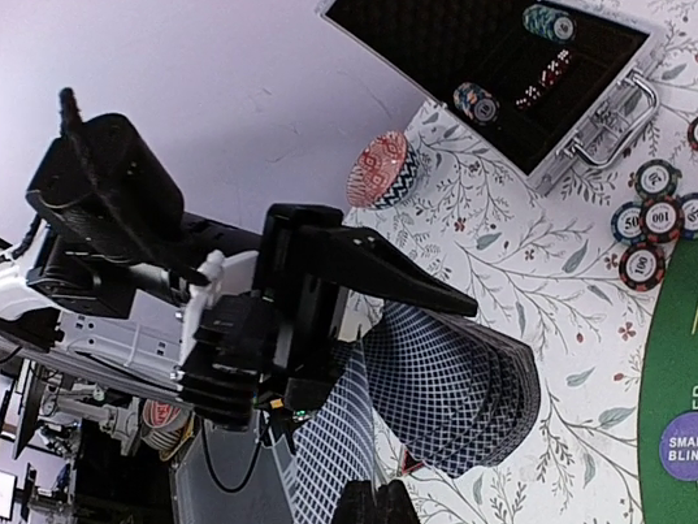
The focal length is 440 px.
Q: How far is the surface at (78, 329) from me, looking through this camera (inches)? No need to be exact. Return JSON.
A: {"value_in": 18}
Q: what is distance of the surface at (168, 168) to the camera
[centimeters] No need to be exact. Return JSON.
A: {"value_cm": 64}
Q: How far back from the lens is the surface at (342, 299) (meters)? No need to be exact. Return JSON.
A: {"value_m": 0.24}
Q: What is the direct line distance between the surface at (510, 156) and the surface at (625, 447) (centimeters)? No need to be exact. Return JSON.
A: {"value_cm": 30}
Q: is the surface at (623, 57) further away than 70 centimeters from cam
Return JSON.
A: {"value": false}
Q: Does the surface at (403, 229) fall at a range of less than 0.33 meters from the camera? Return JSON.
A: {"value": false}
